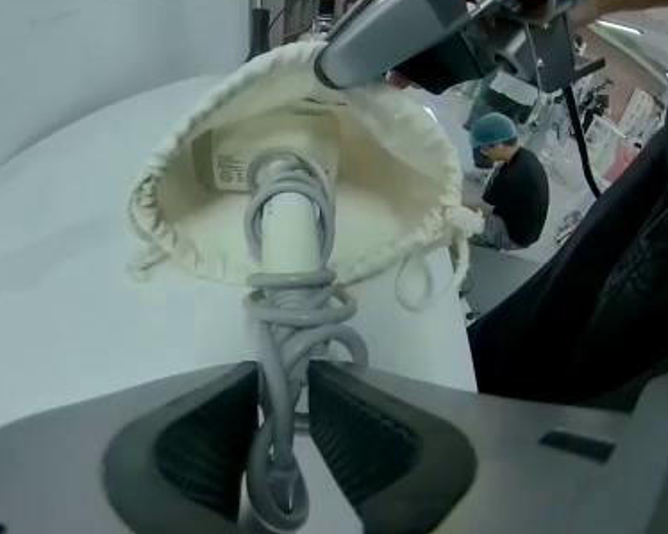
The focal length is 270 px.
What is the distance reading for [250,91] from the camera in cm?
11.9

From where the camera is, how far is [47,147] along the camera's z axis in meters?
0.208

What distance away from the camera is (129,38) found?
30.2 cm

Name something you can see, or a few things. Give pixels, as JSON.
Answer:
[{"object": "hair dryer", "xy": [286, 236]}, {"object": "grey cord", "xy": [290, 333]}]

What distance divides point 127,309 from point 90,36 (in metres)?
0.476

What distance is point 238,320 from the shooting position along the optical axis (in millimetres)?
158

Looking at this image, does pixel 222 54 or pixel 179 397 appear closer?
pixel 179 397

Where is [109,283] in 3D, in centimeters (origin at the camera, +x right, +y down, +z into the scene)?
(-15.2, 1.5, 14.7)

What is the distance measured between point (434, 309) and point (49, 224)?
32.9 cm

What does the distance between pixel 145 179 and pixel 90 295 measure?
9.6 centimetres

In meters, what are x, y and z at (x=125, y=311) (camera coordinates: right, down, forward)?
(-0.130, 0.032, 0.140)

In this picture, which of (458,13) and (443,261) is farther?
(443,261)

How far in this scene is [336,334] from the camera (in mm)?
116

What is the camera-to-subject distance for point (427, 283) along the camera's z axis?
0.673 feet

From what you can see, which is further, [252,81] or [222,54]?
[222,54]

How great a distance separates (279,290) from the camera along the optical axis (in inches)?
4.60

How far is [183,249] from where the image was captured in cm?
15.4

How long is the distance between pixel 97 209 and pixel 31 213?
0.079 metres
